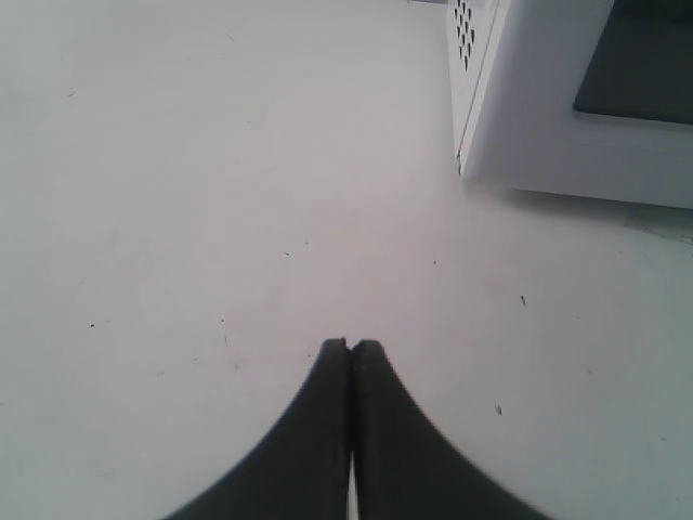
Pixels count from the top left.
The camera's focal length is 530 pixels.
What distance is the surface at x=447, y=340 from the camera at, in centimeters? 28.4 cm
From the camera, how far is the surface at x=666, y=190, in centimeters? 34.7 cm
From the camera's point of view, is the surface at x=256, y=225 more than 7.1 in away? Yes
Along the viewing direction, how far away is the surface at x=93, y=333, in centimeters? 26.8 cm
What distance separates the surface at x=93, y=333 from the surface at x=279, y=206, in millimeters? 138 mm
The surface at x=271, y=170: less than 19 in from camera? Yes
